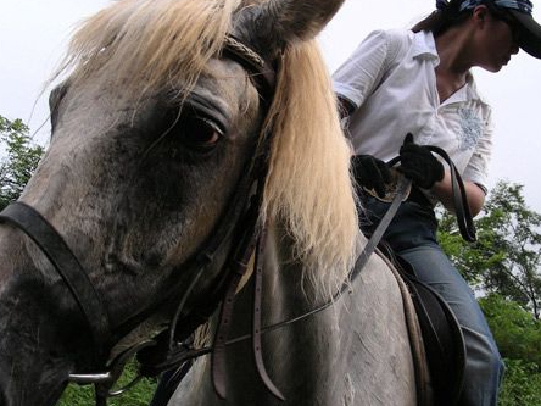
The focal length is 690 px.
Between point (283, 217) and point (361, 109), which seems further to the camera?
point (361, 109)

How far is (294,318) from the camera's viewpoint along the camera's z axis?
211 centimetres

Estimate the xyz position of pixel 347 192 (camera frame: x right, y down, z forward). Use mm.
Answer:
(238, -34, 2132)

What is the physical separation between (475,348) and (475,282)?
1147cm

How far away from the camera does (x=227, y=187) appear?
1836mm

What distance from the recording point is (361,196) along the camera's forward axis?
3091 mm

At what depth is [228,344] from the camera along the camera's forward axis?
6.71 ft

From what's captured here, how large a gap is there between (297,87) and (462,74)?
1.77 meters

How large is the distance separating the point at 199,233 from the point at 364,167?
1.30 metres

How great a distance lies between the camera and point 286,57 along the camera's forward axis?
6.64 ft

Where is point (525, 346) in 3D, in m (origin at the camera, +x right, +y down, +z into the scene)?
(5.33, 3.00, 14.32)

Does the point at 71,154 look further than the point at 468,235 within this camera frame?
No

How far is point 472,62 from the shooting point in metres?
3.49

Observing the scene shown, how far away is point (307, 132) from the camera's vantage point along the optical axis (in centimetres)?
199

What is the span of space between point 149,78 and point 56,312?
598mm

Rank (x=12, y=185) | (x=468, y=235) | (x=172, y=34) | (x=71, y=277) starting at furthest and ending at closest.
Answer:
1. (x=12, y=185)
2. (x=468, y=235)
3. (x=172, y=34)
4. (x=71, y=277)

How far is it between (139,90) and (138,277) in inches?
17.6

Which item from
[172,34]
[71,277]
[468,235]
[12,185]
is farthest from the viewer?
[12,185]

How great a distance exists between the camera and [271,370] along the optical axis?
211 centimetres

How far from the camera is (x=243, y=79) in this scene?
6.17ft

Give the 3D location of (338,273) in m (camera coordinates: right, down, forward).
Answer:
(0.22, 0.23, 2.24)

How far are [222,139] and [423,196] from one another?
5.59 ft

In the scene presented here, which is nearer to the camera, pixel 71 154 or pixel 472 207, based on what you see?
pixel 71 154
